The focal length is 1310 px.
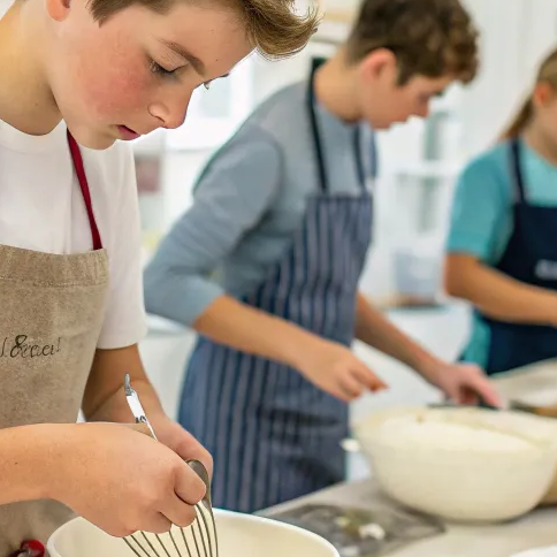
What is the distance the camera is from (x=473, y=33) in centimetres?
245

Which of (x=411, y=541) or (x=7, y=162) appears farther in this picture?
(x=411, y=541)

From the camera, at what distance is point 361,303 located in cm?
271

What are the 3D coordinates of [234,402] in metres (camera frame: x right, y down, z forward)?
(-0.09, 0.24, 2.57)

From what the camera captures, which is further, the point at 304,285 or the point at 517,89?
the point at 517,89

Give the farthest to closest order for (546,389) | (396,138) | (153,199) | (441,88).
1. (396,138)
2. (153,199)
3. (546,389)
4. (441,88)

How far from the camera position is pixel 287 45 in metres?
1.22

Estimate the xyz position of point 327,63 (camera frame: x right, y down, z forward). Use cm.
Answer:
(9, -42, 257)

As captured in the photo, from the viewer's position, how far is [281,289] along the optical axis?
100 inches

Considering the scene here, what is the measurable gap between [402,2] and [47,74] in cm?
122

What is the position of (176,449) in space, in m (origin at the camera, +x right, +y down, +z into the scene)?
(-0.11, 0.18, 1.37)

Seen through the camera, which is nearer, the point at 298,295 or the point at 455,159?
the point at 298,295

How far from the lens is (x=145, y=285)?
236cm

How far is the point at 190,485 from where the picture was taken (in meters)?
1.14

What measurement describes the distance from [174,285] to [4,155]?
1024 mm

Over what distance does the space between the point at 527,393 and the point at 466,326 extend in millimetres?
2173

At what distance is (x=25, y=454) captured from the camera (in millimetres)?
1120

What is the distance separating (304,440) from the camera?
2.60 m

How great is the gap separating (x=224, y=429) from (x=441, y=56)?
83 centimetres

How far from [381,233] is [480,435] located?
283 cm

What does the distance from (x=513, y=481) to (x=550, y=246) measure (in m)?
1.60

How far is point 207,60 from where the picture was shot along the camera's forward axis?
1.19m

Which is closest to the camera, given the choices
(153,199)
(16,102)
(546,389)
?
(16,102)
